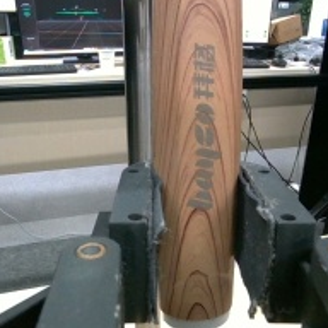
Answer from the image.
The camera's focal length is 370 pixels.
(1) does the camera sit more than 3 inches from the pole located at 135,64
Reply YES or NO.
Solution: YES
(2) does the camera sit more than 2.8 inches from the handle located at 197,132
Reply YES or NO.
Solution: YES
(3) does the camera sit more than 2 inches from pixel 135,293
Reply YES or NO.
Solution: YES
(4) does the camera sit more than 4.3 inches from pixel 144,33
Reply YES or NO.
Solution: YES
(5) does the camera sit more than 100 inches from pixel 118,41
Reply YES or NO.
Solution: NO
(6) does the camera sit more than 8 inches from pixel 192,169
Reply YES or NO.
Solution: NO
